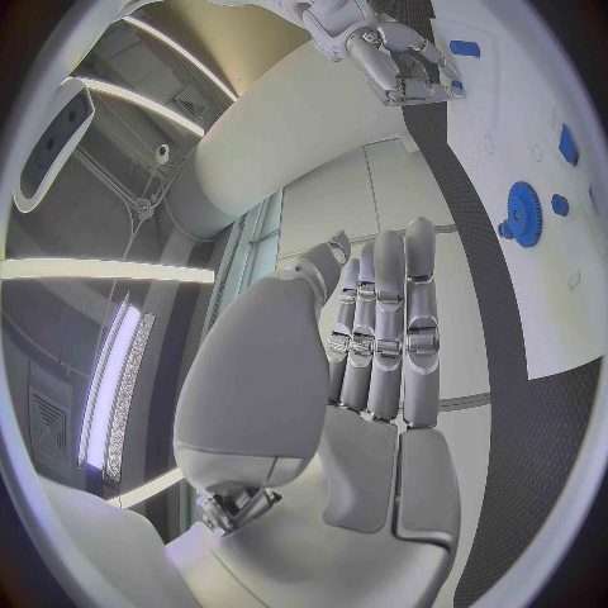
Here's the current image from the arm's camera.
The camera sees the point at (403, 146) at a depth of 123 cm.
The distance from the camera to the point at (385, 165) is 127 cm.
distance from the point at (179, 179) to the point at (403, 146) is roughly 224 cm
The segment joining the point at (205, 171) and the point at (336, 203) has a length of 119 cm.
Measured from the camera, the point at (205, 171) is 118 cm away.
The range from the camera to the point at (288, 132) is 98 cm.
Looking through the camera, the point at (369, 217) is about 120 cm away.
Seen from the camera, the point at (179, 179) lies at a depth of 126 cm.
